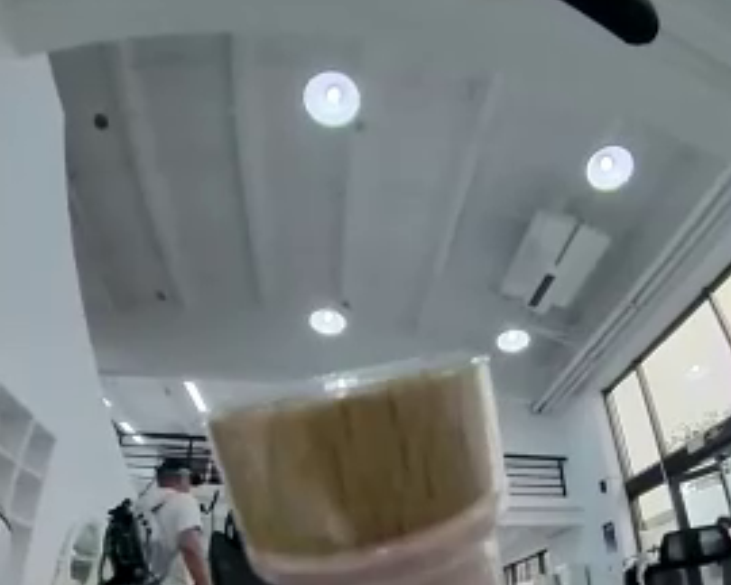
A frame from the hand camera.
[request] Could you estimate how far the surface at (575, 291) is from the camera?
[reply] 5.45 metres
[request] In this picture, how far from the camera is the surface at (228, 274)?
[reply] 6.91 metres
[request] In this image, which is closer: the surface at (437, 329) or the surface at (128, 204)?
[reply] the surface at (128, 204)
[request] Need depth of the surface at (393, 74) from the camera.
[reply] 4.80 metres
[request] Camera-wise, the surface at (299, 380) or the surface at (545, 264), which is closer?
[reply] the surface at (545, 264)
